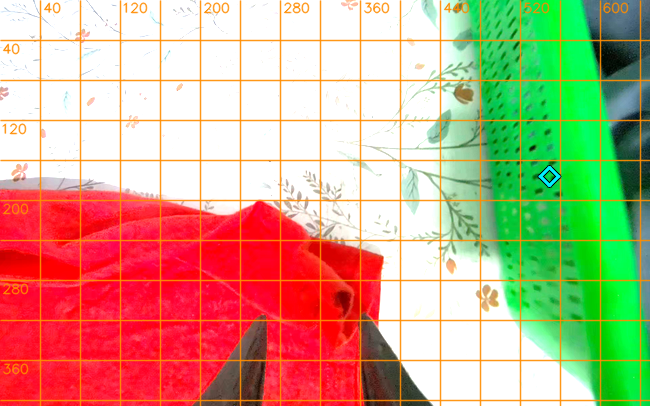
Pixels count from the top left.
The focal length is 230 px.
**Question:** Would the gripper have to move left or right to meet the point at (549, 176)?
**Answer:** Right

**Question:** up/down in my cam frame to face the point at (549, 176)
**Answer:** Up

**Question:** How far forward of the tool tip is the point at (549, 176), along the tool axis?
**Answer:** Around 4.1 centimeters

